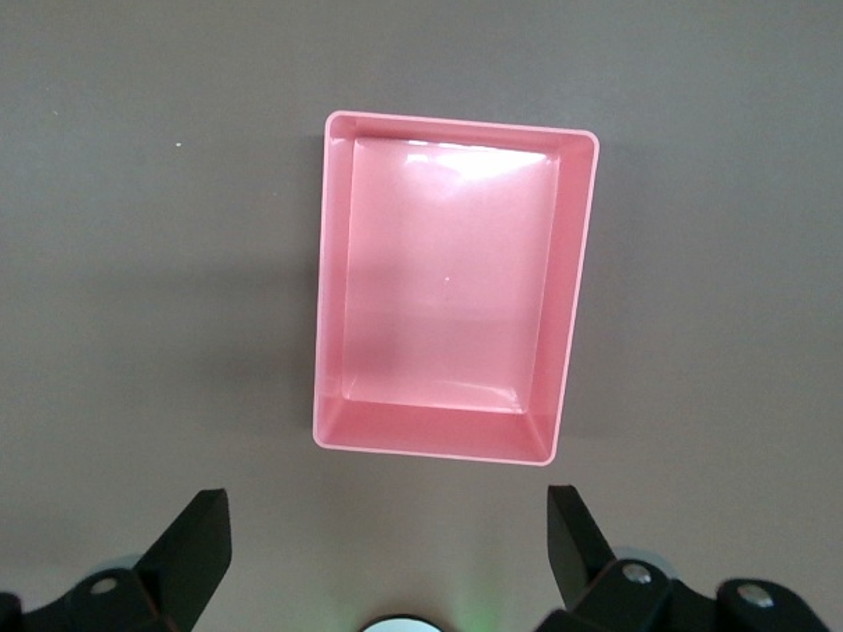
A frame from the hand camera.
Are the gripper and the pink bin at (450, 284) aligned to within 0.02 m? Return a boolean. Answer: False
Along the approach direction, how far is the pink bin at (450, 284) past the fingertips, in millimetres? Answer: About 438 mm
